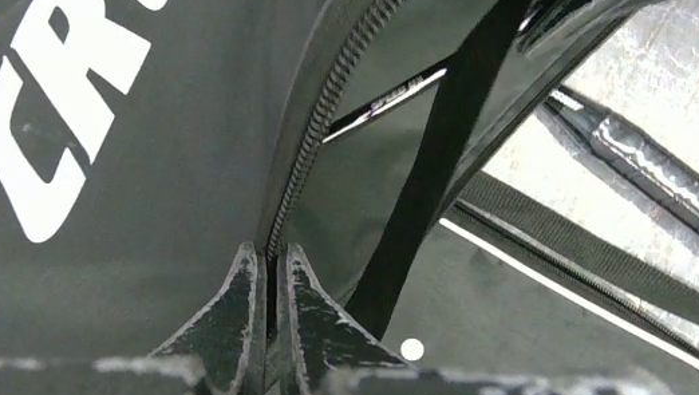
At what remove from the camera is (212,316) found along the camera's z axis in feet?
0.304

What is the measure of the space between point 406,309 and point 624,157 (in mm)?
139

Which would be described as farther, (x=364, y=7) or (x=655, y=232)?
(x=655, y=232)

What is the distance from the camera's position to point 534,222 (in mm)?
334

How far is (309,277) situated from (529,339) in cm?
24.1

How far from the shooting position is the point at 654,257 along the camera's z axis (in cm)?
33.5

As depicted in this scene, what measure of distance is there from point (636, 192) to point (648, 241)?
2.8cm

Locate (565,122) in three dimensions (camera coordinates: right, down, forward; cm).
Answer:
(11.4, -4.0, 32.2)

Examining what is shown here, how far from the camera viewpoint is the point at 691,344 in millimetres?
331

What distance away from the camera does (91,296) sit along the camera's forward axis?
268mm

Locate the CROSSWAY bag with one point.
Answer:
(82, 85)

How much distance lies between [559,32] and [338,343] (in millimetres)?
151

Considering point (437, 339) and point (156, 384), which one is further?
point (437, 339)

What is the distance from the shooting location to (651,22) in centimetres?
32.8

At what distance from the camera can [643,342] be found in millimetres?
317

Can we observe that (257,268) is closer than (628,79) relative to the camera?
Yes

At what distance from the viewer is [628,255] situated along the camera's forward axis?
0.335 m

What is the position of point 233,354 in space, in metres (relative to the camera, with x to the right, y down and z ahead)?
(-0.016, 0.021, 0.077)
